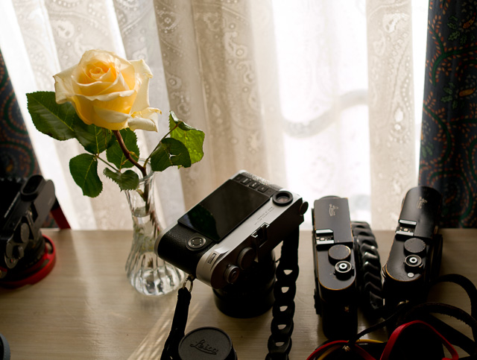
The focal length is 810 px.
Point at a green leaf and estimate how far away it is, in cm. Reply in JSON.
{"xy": [188, 137], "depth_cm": 78.8}
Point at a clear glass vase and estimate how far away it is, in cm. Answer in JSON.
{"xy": [144, 241], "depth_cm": 85.5}
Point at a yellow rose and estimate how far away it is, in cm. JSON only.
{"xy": [108, 91], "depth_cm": 71.3}
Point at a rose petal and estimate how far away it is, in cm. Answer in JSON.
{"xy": [143, 85], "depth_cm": 74.6}
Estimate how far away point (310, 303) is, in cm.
83.7
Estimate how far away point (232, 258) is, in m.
0.752
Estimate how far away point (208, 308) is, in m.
0.843
